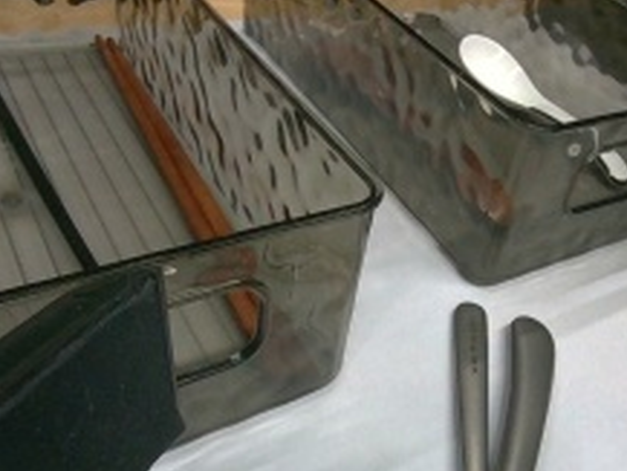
The spot at (420, 457) appears at a camera distance of 19 cm.
The spot at (183, 261) and the spot at (365, 111) are 18 cm apart.
The 3D distance between the spot at (270, 140) and the spot at (420, 457) comes to 12 cm.
Between the spot at (122, 238) and the spot at (270, 140), the one that lies farther from the camera is the spot at (122, 238).
